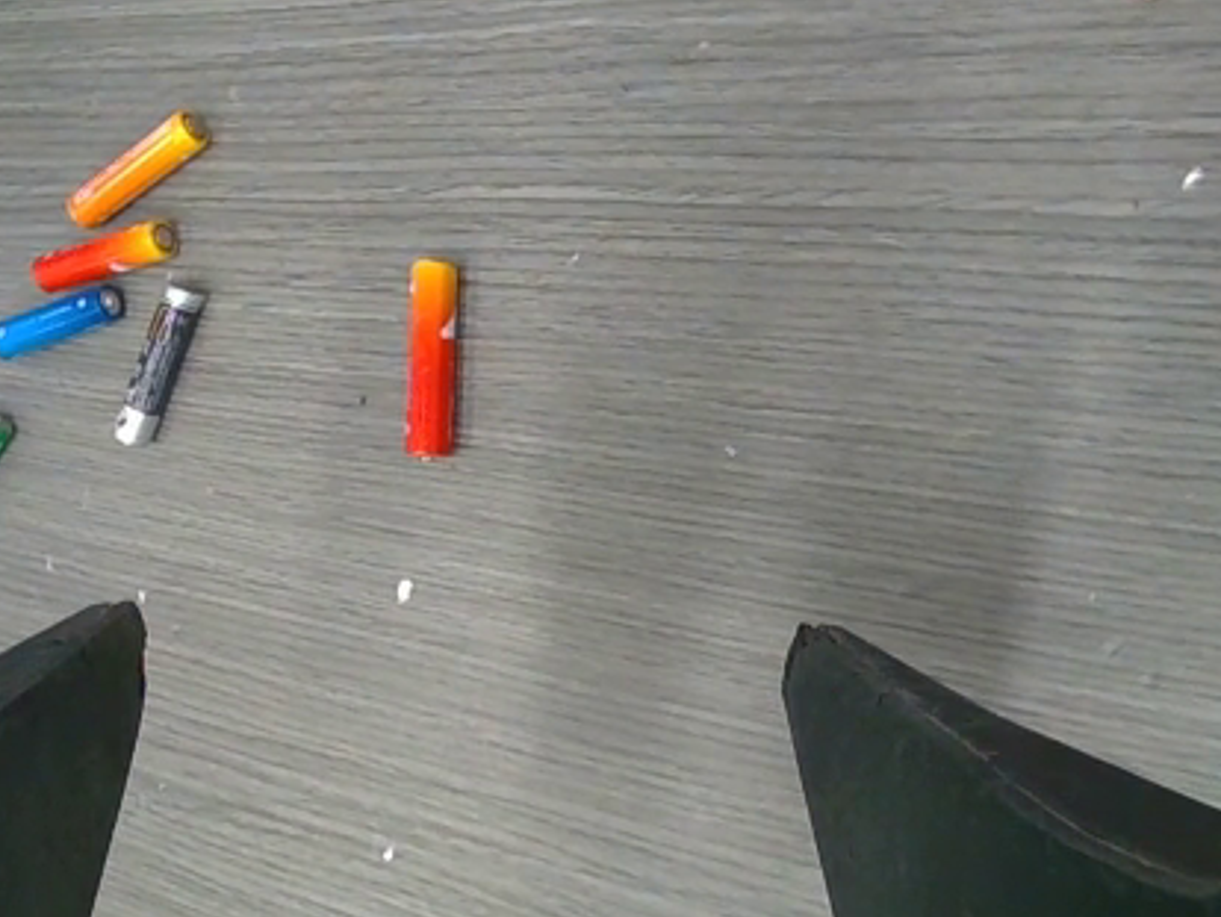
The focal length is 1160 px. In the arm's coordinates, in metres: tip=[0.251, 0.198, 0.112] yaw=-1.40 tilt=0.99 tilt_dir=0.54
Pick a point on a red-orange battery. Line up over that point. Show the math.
Red-orange battery: pixel (435, 281)
Going straight down, the gripper lands at: (697, 600)
Gap right in the picture ≈ -0.055 m
Gap up in the picture ≈ 0.068 m
Picture right, in the arm's axes = (cos(yaw), sin(yaw)) = (cos(-1.40), sin(-1.40)) = (0.170, -0.985)
Picture up, in the arm's axes = (-sin(yaw), cos(yaw)) = (0.985, 0.170)
Move = gap right × picture right + gap up × picture up = -0.055 × (0.170, -0.985) + 0.068 × (0.985, 0.170) = (0.058, 0.066) m
New position = tip + move = (0.251, 0.198) + (0.058, 0.066) = (0.309, 0.264) m
Distance to move = √(0.058² + 0.066²) = 0.088 m
Lined up to begin with (within 0.02 m)? 0.088 ≥ 0.02, so no
